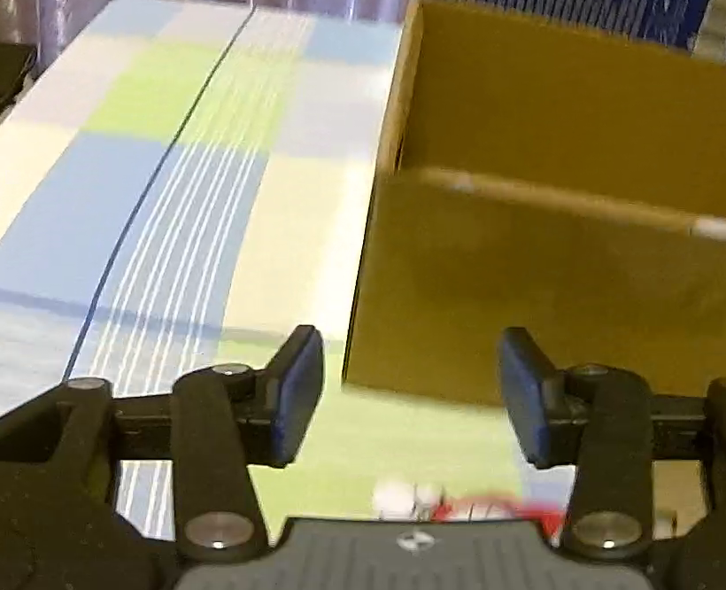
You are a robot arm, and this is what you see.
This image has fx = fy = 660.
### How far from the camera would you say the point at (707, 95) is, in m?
Maybe 0.406 m.

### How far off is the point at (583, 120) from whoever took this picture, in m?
The point at (583, 120) sits about 0.434 m away.

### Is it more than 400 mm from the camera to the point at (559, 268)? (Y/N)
N

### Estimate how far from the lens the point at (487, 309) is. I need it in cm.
Its depth is about 27.8 cm.

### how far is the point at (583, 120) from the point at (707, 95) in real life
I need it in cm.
They're about 9.4 cm apart.

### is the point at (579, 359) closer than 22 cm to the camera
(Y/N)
N

